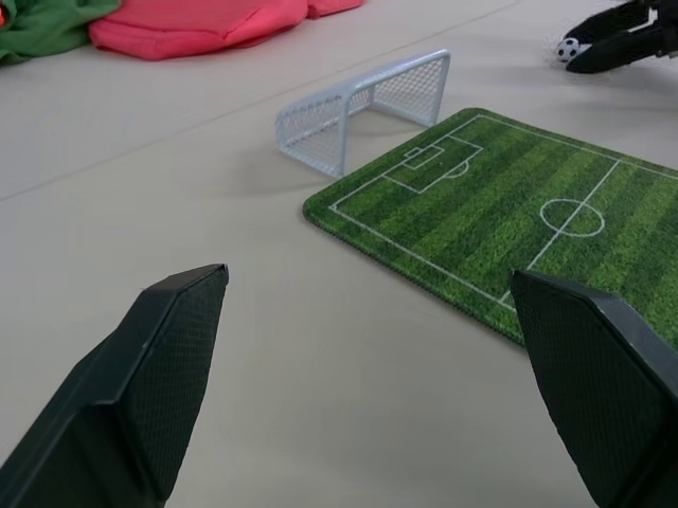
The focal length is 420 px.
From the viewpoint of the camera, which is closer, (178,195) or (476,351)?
(476,351)

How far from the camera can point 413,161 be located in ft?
0.89

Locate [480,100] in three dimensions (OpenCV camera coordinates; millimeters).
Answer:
(120, -132, 352)

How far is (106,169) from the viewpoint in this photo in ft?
0.89

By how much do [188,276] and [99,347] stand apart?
0.087ft

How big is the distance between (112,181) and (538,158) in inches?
10.79

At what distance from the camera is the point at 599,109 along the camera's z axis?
33.8cm

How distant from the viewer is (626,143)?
0.961 ft

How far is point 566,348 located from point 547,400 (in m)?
0.01

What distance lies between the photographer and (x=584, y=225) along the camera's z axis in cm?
22.0

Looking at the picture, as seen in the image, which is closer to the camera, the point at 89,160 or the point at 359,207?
the point at 359,207

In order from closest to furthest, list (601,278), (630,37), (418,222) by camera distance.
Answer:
1. (601,278)
2. (418,222)
3. (630,37)

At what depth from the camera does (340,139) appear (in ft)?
0.79

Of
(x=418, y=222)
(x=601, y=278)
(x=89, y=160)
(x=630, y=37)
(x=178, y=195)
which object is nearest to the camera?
(x=601, y=278)

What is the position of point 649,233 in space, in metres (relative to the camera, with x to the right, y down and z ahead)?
(0.162, -0.011, 0.215)

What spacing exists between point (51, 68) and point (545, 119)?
477mm

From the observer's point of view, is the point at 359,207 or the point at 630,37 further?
the point at 630,37

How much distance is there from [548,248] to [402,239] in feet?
0.24

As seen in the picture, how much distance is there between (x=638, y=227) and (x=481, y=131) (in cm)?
12.6

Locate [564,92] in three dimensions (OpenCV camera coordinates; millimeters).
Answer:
(200, -144, 366)

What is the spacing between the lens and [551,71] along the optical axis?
0.41 metres

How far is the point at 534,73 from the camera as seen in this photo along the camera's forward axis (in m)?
0.41

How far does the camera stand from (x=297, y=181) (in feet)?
0.85
